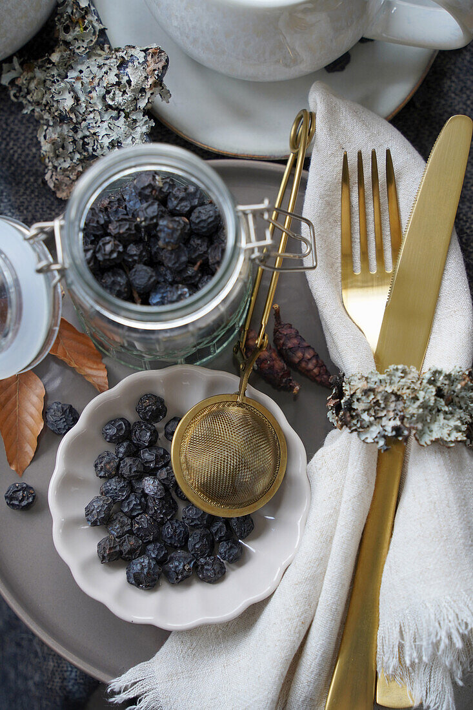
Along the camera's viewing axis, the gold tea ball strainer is 340 millimetres out.
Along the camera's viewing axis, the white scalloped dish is 341 millimetres out.
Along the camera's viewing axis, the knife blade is 339 millimetres out.
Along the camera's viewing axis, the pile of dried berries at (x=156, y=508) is 343 millimetres out.
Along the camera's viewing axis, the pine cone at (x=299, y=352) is 350 millimetres out.
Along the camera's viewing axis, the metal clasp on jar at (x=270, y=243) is 297 millimetres out.
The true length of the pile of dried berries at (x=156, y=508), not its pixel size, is 70 millimetres.
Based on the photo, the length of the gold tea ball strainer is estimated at 149 millimetres.
